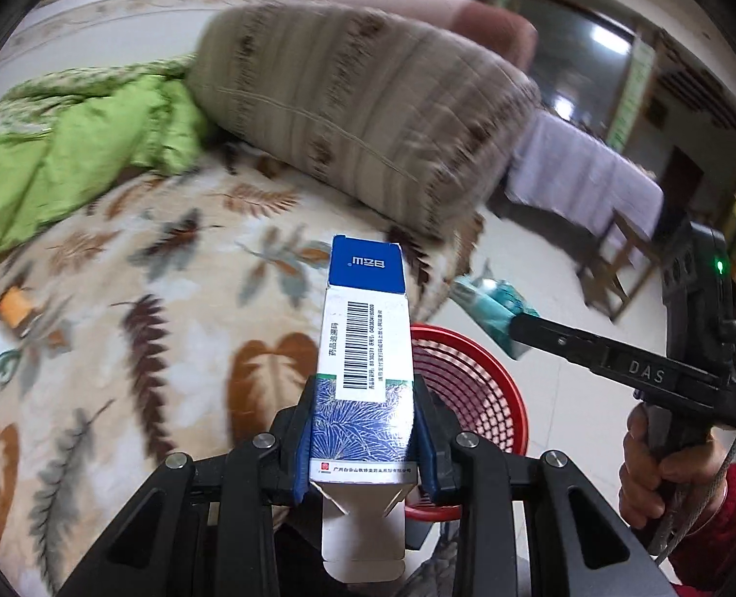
Is the blue-and-white medicine box at (365, 352) nearer the camera than the striped cushion at (367, 109) is? Reply YES or NO.
Answer:
YES
Is the bed at (125, 323) nearer the camera than the spot at pixel (560, 266) is? Reply YES or NO.
Answer:
YES
Is the spot at pixel (239, 163) nearer the camera than the spot at pixel (395, 146) is? Reply YES or NO.
Answer:
NO
Is the spot at pixel (295, 157) nearer the camera than the spot at pixel (435, 266) is? Reply YES or NO.
Answer:
NO
